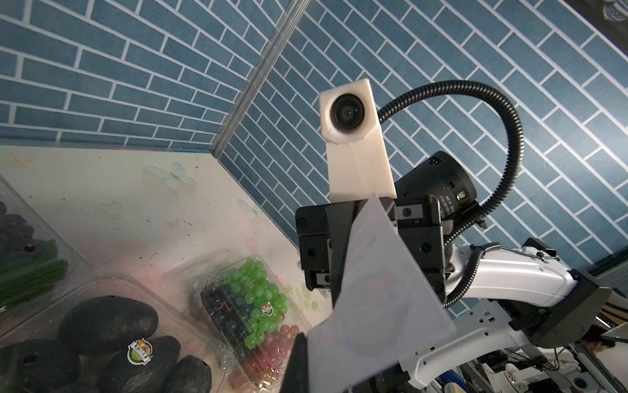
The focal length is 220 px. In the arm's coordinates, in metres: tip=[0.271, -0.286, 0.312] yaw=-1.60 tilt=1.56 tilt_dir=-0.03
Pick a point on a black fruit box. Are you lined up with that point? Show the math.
Black fruit box: at (118, 327)
Where the gripper would land, going straight down: below the picture
Gap right in the picture: about -0.080 m
Gap up in the picture: about 0.098 m
Picture right, in the arm's axes = (cos(yaw), sin(yaw)) = (cos(-1.60), sin(-1.60)) = (-0.029, -1.000)
Picture up, in the arm's axes = (-sin(yaw), cos(yaw)) = (1.000, -0.029)
Move = gap right * picture right + gap up * picture up = -0.080 * (-0.029, -1.000) + 0.098 * (1.000, -0.029) = (0.100, 0.077) m
Goal = tip + move = (0.271, -0.286) + (0.100, 0.077) = (0.371, -0.209) m
Length of the move = sqrt(0.100^2 + 0.077^2) = 0.126 m
Lined up (within 0.02 m)? 0.126 >= 0.02, so no
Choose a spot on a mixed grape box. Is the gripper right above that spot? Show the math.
Mixed grape box: at (251, 306)
Where the gripper would land, going straight down: below the picture
Gap right in the picture: about 0.061 m
Gap up in the picture: about 0.191 m
Picture right, in the arm's axes = (cos(yaw), sin(yaw)) = (cos(-1.60), sin(-1.60)) = (-0.029, -1.000)
Picture up, in the arm's axes = (-sin(yaw), cos(yaw)) = (1.000, -0.029)
Move = gap right * picture right + gap up * picture up = 0.061 * (-0.029, -1.000) + 0.191 * (1.000, -0.029) = (0.189, -0.067) m
Goal = tip + move = (0.271, -0.286) + (0.189, -0.067) = (0.460, -0.353) m
Length of the move = sqrt(0.189^2 + (-0.067)^2) = 0.201 m
Lined up (within 0.02 m)? 0.201 >= 0.02, so no
